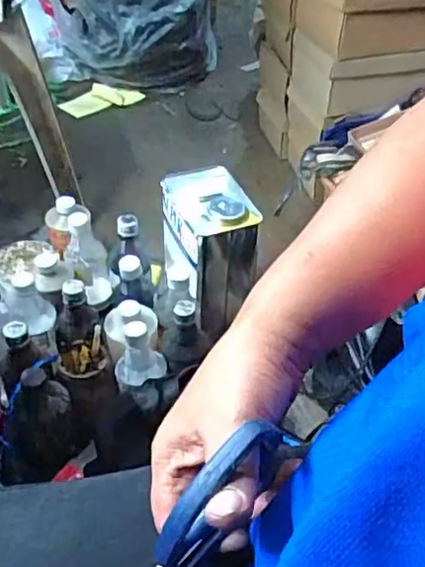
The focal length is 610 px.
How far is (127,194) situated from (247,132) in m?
0.346

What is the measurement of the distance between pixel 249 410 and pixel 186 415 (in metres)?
0.038

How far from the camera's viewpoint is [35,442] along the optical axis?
29.92 inches

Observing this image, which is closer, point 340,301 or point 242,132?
point 340,301

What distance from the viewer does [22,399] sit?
72.9 centimetres

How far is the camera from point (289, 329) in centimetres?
31.0

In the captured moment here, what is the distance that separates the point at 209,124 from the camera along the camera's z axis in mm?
1536

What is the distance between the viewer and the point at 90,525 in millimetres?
335

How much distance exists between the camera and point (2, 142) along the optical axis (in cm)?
141.6

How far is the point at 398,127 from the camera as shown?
337 mm

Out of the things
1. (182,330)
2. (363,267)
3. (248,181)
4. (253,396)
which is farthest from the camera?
(248,181)

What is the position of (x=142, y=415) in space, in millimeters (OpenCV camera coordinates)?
(-86, 164, 750)

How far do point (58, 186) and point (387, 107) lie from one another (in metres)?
0.623

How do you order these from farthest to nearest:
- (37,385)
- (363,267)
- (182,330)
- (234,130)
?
(234,130), (182,330), (37,385), (363,267)

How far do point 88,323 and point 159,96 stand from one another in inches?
35.91

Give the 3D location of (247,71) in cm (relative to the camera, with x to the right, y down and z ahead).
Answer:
(9.9, -58.8, 172.6)

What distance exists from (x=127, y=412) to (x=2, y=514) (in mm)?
400

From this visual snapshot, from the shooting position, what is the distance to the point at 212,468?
9.99 inches

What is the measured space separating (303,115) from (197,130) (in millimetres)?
368

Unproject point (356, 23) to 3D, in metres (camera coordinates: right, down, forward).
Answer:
(0.243, -0.437, 1.044)

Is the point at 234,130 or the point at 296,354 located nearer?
the point at 296,354

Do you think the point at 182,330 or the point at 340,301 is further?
the point at 182,330

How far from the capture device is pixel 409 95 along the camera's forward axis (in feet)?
3.790
